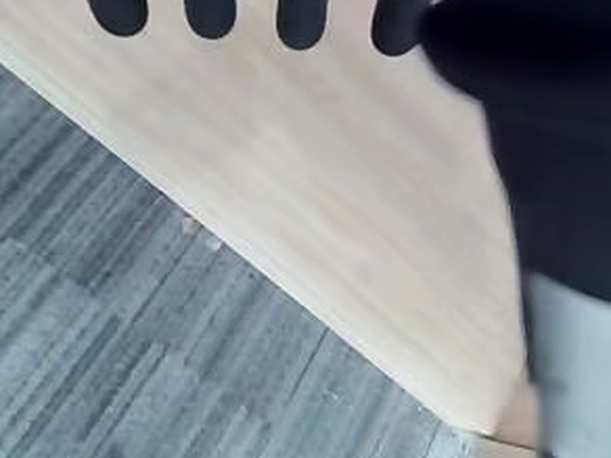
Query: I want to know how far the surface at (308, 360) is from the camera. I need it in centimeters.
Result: about 67.7 cm
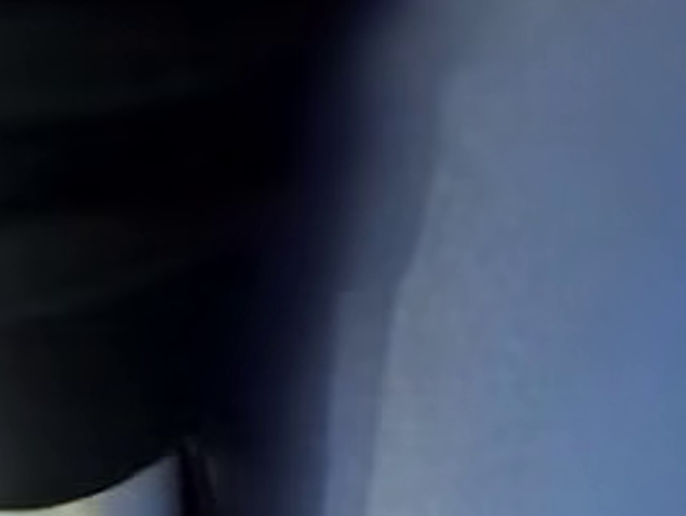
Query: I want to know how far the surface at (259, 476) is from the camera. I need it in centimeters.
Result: about 9.9 cm
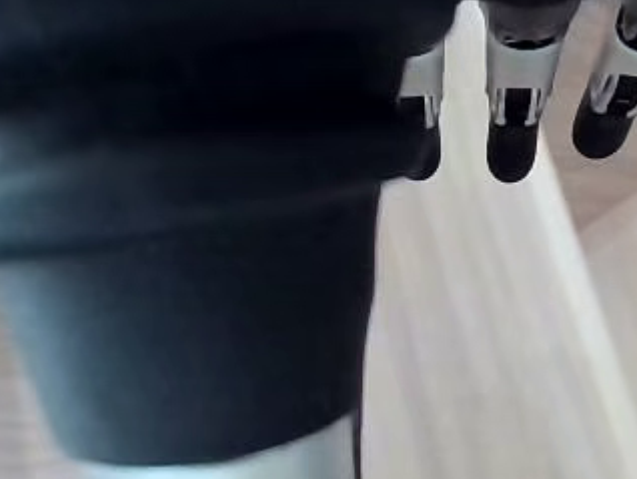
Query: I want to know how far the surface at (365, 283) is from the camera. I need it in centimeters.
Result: about 6.4 cm
